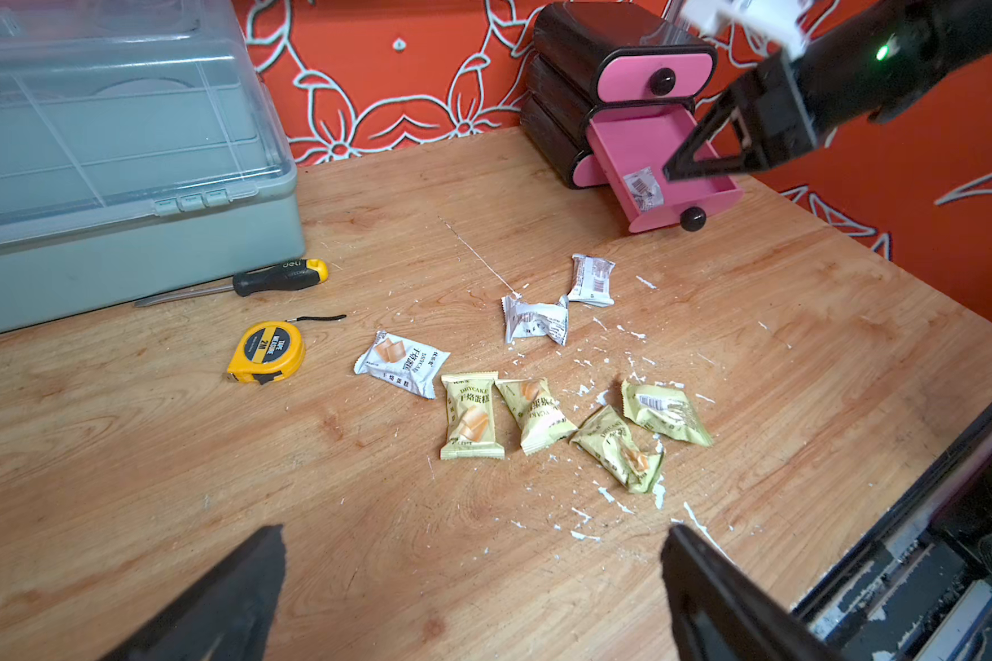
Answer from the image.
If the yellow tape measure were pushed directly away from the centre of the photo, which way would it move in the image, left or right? left
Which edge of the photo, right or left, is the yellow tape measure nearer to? left
